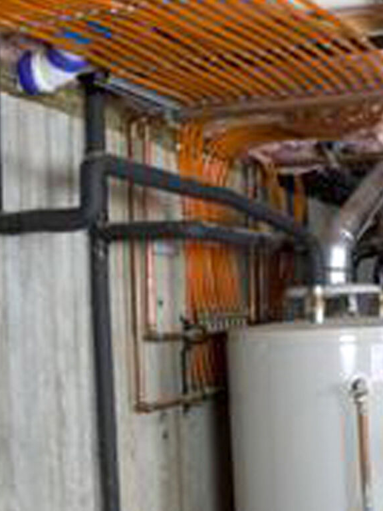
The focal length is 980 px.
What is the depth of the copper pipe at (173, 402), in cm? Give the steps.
Edges: (134, 400), (224, 392)
Physical size ≈ 25.0 cm
Size in pixels = √((224 - 134)² + (400 - 392)²) = 90 px
Depth = focal length × physical size / size in pixels = 980 × 25.0 / 90 = 272.2 cm
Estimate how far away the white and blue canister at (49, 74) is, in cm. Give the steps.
Edges: (16, 78), (93, 68)
Physical size ≈ 16.2 cm
Size in pixels = √((93 - 16)² + (78 - 68)²) = 78 px
Depth = focal length × physical size / size in pixels = 980 × 16.2 / 78 = 203.5 cm
